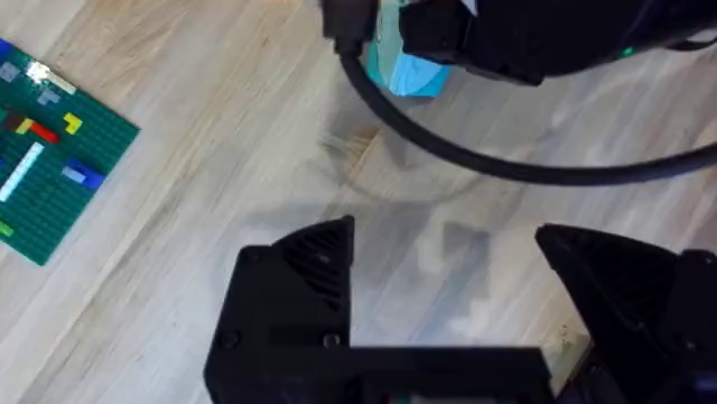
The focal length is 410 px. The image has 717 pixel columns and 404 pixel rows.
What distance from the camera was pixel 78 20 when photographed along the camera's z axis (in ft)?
1.359

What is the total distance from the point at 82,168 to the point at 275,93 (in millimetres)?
195

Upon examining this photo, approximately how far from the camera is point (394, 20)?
0.354 metres

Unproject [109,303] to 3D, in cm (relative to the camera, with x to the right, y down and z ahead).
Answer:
(-23.4, 9.2, 38.9)

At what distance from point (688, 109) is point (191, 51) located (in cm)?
51.3

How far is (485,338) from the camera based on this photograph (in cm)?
39.3

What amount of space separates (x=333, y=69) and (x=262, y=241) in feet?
0.615

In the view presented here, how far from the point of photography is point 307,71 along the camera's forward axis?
0.414m

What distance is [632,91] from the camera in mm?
421

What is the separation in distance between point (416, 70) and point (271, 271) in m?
0.265

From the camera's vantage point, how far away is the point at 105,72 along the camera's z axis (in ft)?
1.344

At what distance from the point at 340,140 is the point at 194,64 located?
0.546ft

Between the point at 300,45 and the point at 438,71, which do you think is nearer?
the point at 438,71

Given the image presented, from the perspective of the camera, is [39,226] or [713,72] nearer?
[39,226]

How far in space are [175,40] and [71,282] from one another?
257 mm

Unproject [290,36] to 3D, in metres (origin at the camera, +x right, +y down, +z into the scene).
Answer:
(-0.066, -0.174, 0.417)

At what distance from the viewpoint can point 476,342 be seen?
39.2cm

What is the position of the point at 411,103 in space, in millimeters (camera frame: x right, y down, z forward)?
(57, -104, 413)

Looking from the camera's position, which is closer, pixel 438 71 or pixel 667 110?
pixel 438 71

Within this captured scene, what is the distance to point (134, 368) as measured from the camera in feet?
1.259

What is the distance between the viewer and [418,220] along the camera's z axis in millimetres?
402
